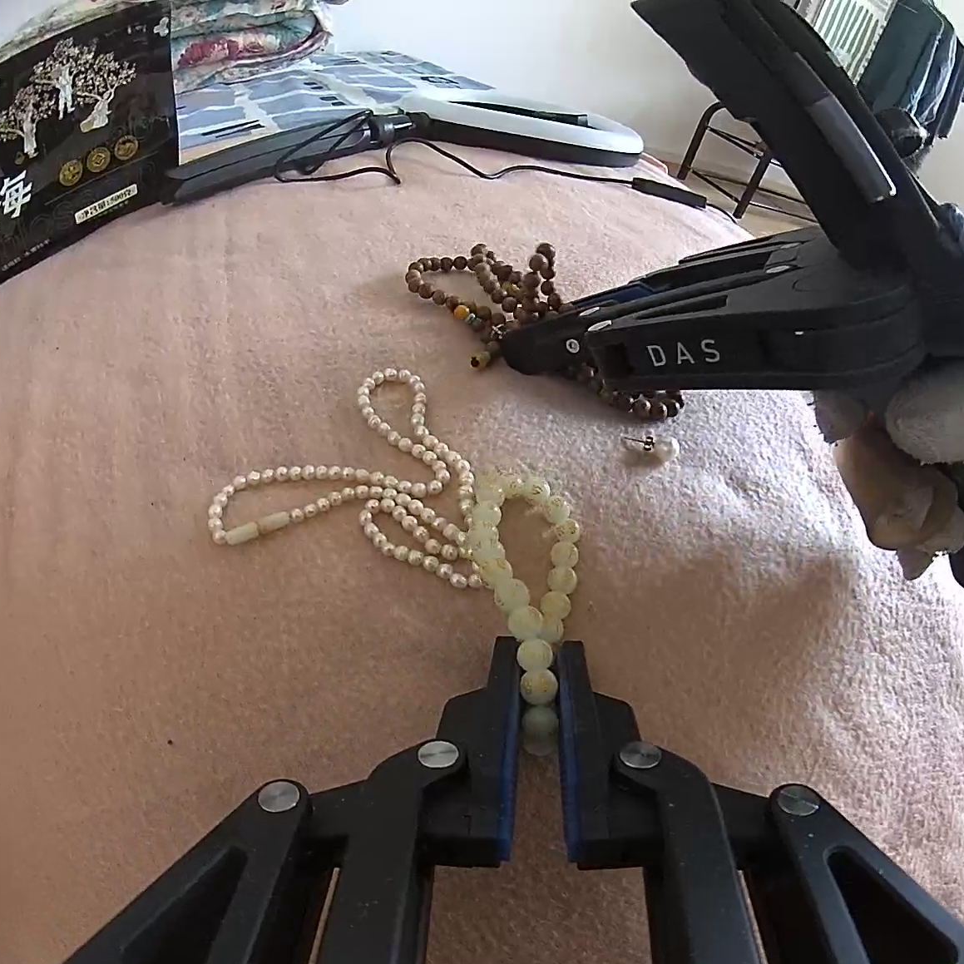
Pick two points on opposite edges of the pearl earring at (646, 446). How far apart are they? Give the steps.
Real span ≈ 2.0 cm
Opposite edges: (622, 442), (679, 452)
Span in pixels = √((679 − 622)² + (452 − 442)²) = 58 px
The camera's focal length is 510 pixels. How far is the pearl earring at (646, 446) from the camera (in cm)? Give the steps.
Depth = focal length × real span ÷ span in pixels = 510 × 2.0 ÷ 58 = 17.6 cm
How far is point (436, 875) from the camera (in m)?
0.09
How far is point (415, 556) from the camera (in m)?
0.13
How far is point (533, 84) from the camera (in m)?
1.22
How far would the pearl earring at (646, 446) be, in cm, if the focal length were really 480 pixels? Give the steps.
Depth = focal length × real span ÷ span in pixels = 480 × 2.0 ÷ 58 = 16.6 cm
